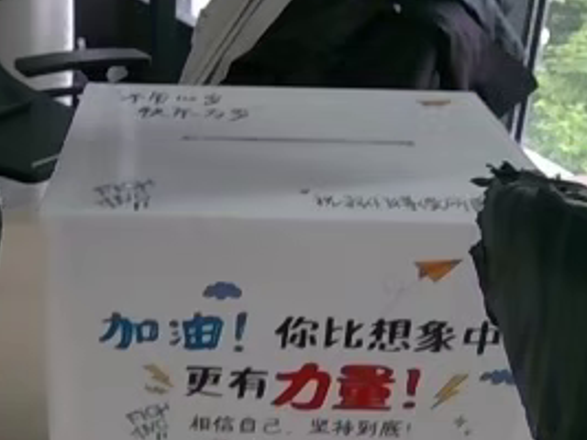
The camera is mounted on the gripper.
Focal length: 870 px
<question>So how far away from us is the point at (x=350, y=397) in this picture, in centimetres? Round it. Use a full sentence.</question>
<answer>The estimated depth of the point at (x=350, y=397) from the camera is 28 cm.</answer>
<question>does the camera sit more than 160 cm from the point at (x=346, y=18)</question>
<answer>no</answer>
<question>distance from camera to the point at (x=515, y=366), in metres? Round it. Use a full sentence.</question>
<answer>The z-distance from the camera to the point at (x=515, y=366) is 0.10 m.</answer>
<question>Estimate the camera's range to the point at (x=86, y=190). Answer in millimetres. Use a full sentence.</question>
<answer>In camera coordinates, the point at (x=86, y=190) has a depth of 258 mm.</answer>
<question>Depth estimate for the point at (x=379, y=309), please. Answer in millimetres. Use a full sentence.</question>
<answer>Seen from the camera, the point at (x=379, y=309) lies at a depth of 265 mm.</answer>
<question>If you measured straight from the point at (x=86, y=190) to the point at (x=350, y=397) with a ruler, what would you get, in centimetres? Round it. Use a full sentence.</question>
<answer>A straight line from the point at (x=86, y=190) to the point at (x=350, y=397) would be 10 cm long.</answer>
